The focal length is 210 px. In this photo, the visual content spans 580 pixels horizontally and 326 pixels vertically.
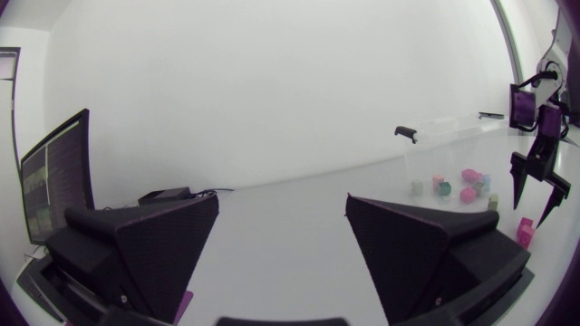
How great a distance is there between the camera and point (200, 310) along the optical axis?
9.03 inches

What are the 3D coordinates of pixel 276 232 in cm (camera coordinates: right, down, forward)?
(-1.1, 19.7, 44.9)

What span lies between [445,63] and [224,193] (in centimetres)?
115.3

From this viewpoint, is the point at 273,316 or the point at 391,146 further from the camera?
the point at 391,146

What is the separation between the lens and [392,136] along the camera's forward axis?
743 mm

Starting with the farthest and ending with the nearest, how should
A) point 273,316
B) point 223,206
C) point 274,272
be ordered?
1. point 223,206
2. point 274,272
3. point 273,316

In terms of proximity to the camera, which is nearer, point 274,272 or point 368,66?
point 274,272

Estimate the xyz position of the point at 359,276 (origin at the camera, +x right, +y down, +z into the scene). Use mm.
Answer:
(119, 197, 253)

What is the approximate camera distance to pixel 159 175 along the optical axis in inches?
33.76

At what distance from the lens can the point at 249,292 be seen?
0.267 meters

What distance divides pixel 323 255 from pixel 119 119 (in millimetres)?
1113

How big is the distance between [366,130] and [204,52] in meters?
0.728

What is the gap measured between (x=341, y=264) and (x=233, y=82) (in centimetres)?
70.9

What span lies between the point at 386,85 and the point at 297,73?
35.6cm

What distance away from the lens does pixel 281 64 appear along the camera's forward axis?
734 mm

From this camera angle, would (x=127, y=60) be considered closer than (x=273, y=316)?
No

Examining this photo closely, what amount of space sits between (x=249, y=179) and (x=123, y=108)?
2.497 ft

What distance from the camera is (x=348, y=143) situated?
2.507 ft

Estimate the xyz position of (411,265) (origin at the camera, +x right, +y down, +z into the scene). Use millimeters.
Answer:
(43, 39, 49)

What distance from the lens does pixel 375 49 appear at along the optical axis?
689 millimetres

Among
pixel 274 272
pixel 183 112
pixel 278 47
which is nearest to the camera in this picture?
pixel 274 272

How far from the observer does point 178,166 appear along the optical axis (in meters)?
0.840

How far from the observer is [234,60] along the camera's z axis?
74.4 centimetres
